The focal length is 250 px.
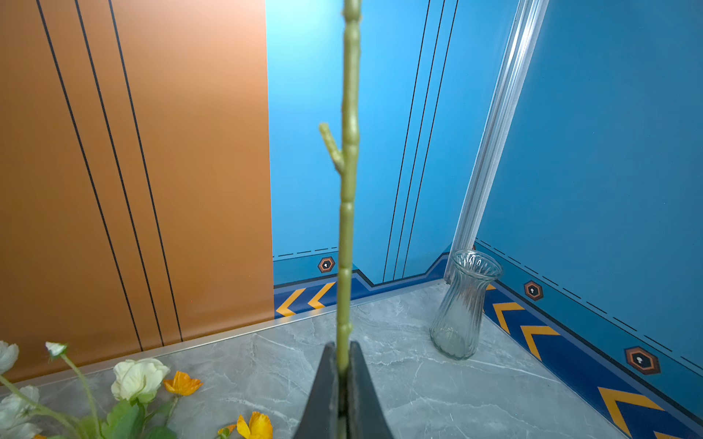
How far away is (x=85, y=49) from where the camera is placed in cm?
33.7

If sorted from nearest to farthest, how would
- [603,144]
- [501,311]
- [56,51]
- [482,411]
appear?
[56,51], [482,411], [603,144], [501,311]

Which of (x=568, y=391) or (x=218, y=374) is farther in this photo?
(x=568, y=391)

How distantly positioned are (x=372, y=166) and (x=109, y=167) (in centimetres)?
48.6

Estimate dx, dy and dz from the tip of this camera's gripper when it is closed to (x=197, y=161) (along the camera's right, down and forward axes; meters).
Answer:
(-0.258, -0.140, 0.346)

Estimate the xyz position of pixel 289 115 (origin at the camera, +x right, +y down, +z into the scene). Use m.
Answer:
(-0.101, -0.179, 0.473)

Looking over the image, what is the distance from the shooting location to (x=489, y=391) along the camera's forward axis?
0.494 meters

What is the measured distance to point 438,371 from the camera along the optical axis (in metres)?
0.520

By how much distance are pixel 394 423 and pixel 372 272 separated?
343 millimetres

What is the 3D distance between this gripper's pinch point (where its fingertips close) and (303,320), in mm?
561

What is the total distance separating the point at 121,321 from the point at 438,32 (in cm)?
86.0

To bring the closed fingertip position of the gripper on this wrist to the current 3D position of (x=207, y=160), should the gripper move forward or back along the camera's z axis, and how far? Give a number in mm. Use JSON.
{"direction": "forward", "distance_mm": 351}

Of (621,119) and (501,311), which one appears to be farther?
(501,311)

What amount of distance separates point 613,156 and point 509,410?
1.634 feet

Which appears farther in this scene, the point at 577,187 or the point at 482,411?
the point at 577,187

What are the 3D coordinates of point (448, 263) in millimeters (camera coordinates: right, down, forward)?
(360, 155, 836)

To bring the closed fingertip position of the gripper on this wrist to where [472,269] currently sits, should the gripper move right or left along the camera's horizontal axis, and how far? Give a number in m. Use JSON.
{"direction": "right", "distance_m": 0.268}

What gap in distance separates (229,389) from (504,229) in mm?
749

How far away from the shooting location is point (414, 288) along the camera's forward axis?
0.757 metres

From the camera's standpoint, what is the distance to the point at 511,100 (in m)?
0.628

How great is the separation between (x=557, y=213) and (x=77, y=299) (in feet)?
3.267

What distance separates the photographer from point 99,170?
39.1cm

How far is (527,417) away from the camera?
455mm

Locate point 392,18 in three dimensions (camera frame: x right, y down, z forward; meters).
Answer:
(0.099, -0.361, 0.481)

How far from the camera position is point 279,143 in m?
0.483

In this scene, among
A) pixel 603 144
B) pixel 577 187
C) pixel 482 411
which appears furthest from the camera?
pixel 577 187

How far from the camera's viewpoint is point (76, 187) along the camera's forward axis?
38.7 centimetres
